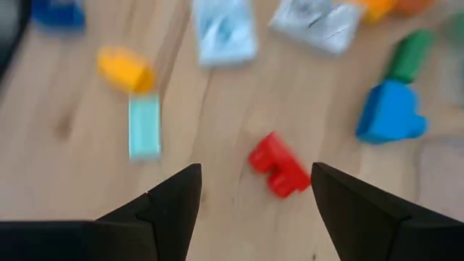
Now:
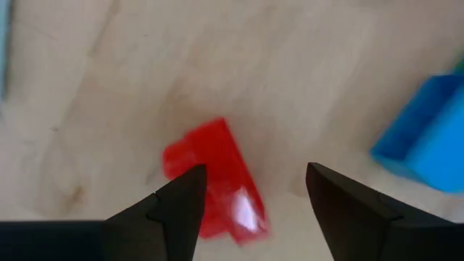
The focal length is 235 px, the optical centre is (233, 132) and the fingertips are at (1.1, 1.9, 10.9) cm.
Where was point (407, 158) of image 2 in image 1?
[370, 129]
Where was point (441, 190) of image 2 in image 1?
[397, 139]
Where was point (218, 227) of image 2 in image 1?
[289, 188]
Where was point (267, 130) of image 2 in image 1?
[295, 132]
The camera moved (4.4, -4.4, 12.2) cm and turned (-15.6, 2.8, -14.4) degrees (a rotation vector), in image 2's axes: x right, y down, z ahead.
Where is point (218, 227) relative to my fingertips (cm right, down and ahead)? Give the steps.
Match in image 1: (289, 188)
Lens distortion: small
Without the rotation = (289, 188) rotated by (15.6, -2.8, 14.4) degrees = (268, 134)
Parallax in y = 134 - 227 = -93 px
Pixels from centre = 134 - 132 = 2 px
Depth = (focal length · move down - pixels from centre · move ahead) / parallax = (235 · (-4.4) - 2 · 12.2) / (-93) = (-1034 - 24.4) / (-93) = -1058.4 / (-93) = 11.4 cm
Right of the camera = (x - centre x) · depth / focal length = (218 - 233) · 11.4 / 235 = -0.7 cm
Down from the camera = (y - centre y) · depth / focal length = (227 - 132) · 11.4 / 235 = 4.6 cm
From the fingertips = (right, down, depth) - fingertips = (-0.7, 4.6, 11.4) - (1.1, 1.9, 10.9) = (-1.8, 2.7, 0.5) cm
Would closing now pinch that exact spot? no
